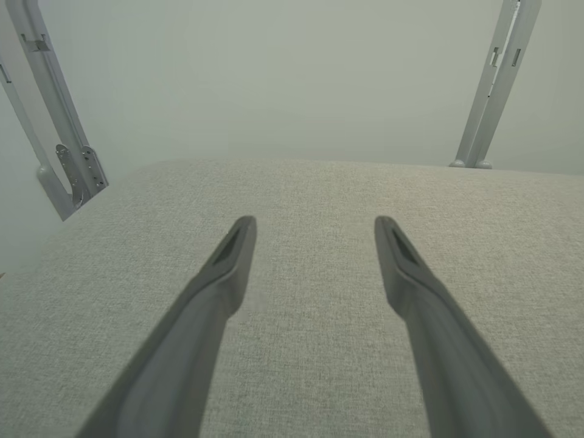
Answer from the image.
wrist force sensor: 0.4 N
Find the depth of the spot at pixel column 75, row 314. Tell me briefly. Answer: 9.2 inches or so.
Which is farther out, the spot at pixel column 417, row 92 or the spot at pixel column 225, row 278? Tell me briefly. Answer: The spot at pixel column 417, row 92, it's more distant.
Please tell me the depth of the bracket @ column 62, row 159 as seen from the camera. Tell me briefly. Answer: Approximately 31.6 inches.
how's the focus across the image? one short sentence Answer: the gripper fingers up close look blurry, while the surface behind them is sharper.
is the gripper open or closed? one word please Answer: open
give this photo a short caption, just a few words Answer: gripper over a bare speckled surface
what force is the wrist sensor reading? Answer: 0.4 N
